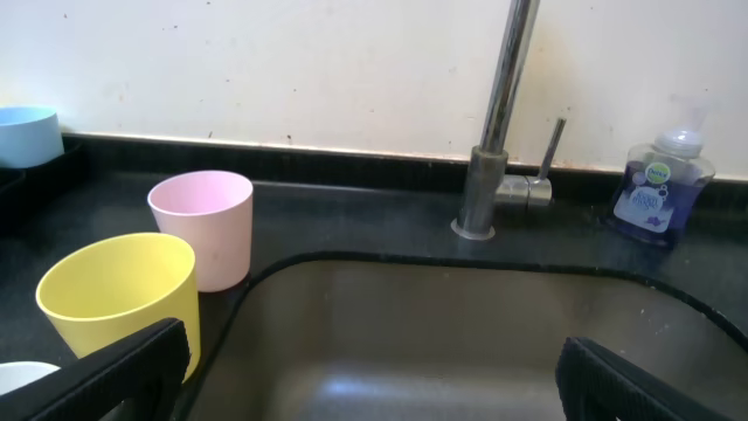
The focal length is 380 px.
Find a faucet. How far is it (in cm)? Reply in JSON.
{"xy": [503, 117], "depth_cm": 36.7}
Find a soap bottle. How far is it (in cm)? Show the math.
Position in the image: (660, 186)
Edges: (631, 235), (691, 127)
Span in the image = √((691 - 631)² + (235 - 127)²) = 124 px
Actual span ≈ 13.7 cm
Distance from the camera = focal length × actual span / span in the image = 380 × 13.7 / 124 = 42.0 cm
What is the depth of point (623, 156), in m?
0.496
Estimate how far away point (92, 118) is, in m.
0.469
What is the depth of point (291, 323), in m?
0.377
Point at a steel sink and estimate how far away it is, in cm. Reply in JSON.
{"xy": [469, 339], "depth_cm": 42.1}
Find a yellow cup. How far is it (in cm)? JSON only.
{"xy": [120, 297], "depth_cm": 24.8}
